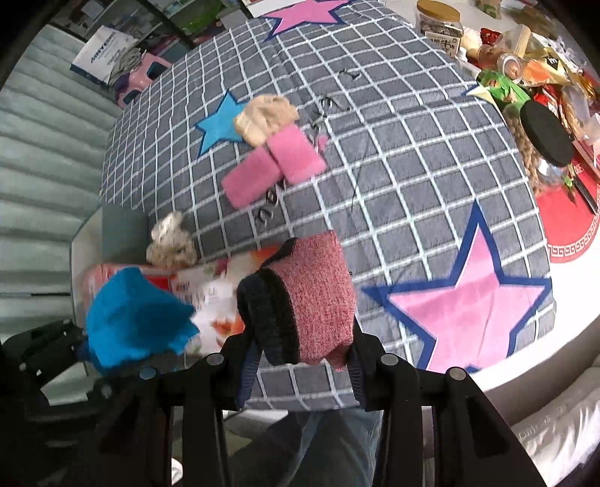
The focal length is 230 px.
what depth is the spot at pixel (140, 120) at
In millimeters, please.
=> 385 millimeters
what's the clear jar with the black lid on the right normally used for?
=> storing food or small items
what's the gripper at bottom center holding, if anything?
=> It's holding a reddish knit sock-like item with a black section.
Find which of the checked bedspread at (413, 180) and the cream scrunchie at (171, 244) lies farther from the camera.
=> the cream scrunchie
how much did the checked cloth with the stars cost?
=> Can't tell the cloth's price from the photo.
Check whether the distance from the camera to the red knit sock at (315, 296) is below 46 millimeters. Yes or no?
=> no
Need depth of the spot at pixel (248, 356) from the camera. In millimeters, please.
=> 83 millimeters
